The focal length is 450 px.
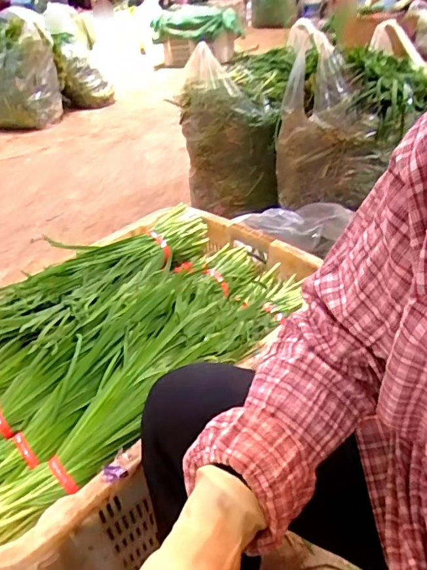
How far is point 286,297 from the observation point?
77.9cm

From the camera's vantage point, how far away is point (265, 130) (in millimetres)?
1320

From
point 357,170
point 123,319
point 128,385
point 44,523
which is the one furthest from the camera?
point 357,170

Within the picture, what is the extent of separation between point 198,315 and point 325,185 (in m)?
0.631

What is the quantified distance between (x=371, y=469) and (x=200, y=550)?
0.679 feet

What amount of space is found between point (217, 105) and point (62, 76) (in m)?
1.732

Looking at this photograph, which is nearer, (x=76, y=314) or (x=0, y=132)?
(x=76, y=314)

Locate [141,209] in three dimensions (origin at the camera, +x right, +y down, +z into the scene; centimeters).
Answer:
(-28.1, -29.2, 175.0)

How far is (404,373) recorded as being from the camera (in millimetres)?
297

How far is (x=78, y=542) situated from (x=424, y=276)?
0.524 m

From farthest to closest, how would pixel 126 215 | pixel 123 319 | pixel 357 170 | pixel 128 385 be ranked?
1. pixel 126 215
2. pixel 357 170
3. pixel 123 319
4. pixel 128 385

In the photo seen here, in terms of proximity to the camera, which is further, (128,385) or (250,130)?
(250,130)

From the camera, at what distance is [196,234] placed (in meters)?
0.930

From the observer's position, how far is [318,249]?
3.979 feet

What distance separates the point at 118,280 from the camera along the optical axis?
802 millimetres

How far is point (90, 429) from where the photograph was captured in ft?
1.902

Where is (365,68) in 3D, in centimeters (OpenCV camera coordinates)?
(35.3, -50.2, 104.3)

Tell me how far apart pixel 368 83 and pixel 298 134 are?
190mm

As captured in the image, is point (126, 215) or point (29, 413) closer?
point (29, 413)

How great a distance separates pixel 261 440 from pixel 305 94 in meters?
0.984

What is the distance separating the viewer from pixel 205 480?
1.106 feet

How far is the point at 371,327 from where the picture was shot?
335 mm

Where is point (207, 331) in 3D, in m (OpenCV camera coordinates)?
(-0.008, 0.067, 0.655)
